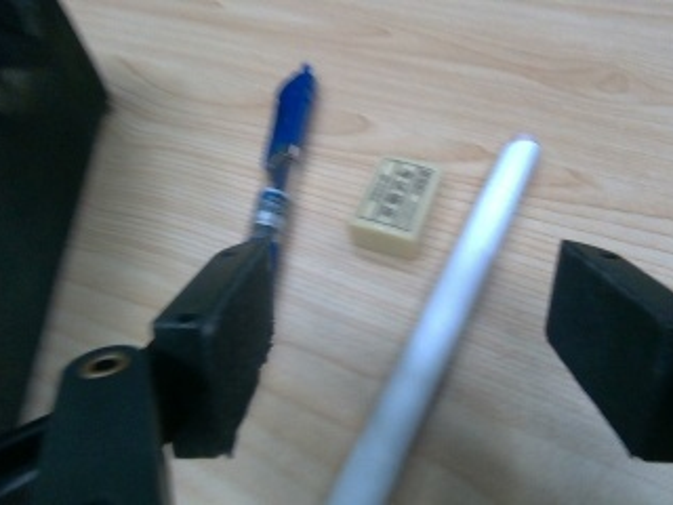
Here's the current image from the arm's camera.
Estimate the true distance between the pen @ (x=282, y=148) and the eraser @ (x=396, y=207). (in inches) 2.1 in.
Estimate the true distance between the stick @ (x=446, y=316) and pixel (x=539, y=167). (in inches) 3.0 in.
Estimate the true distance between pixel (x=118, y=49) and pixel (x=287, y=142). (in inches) 5.1 in.
